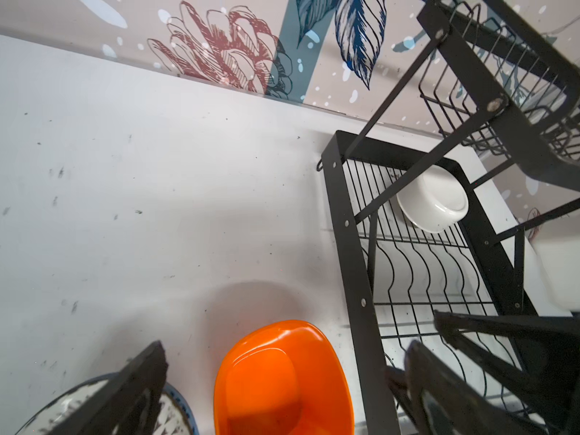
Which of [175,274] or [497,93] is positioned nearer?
[497,93]

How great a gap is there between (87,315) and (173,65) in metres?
0.412

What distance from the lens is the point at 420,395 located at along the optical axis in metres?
0.086

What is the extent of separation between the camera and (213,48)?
43.3 centimetres

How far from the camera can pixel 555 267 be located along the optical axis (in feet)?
1.836

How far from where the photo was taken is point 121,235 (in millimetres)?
277

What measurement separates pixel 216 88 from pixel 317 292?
37.5 cm

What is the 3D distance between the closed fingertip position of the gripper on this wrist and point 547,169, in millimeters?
193

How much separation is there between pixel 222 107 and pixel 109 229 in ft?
0.859

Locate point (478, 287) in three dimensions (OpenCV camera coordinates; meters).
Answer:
(0.306, 0.106, 0.408)

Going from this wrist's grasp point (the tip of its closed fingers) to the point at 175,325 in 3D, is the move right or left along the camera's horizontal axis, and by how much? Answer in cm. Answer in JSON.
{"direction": "left", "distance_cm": 11.8}

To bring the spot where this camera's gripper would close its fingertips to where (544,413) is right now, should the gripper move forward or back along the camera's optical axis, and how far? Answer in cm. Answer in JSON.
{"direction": "forward", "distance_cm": 6.3}

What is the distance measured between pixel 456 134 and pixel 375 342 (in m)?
0.199

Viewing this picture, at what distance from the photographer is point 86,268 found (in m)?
0.251

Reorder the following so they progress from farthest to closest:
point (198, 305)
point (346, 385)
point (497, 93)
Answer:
1. point (198, 305)
2. point (346, 385)
3. point (497, 93)

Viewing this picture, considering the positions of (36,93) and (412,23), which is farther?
(412,23)

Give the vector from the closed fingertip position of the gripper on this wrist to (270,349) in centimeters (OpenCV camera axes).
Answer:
(-1.9, 9.1, 18.4)

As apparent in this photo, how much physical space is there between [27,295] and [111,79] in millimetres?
307

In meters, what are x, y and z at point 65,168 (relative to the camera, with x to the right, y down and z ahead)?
(-0.272, -0.055, 0.287)

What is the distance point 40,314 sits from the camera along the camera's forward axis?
22.2cm

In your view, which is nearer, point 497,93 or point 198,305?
point 497,93

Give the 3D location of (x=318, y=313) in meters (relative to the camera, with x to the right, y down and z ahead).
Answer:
(0.036, 0.115, 0.318)

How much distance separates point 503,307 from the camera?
397 millimetres

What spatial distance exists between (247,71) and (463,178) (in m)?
0.460

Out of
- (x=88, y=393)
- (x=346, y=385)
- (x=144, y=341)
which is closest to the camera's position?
(x=88, y=393)

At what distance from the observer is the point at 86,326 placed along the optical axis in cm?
23.0

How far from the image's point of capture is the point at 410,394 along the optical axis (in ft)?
0.312
